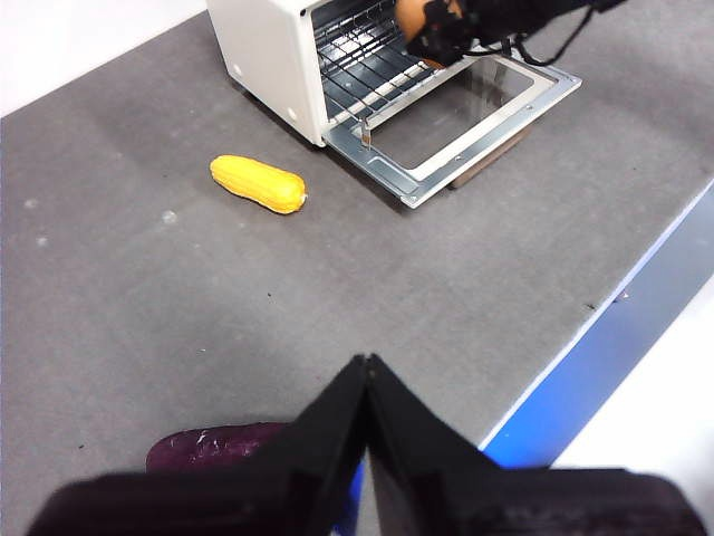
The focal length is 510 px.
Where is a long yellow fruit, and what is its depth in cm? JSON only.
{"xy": [257, 184], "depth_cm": 57.8}
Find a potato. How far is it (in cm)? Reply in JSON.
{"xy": [415, 17], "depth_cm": 49.5}
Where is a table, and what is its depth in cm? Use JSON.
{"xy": [167, 300], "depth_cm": 54.0}
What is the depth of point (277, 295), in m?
0.535
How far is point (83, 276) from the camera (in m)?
0.565
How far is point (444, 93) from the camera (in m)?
0.689
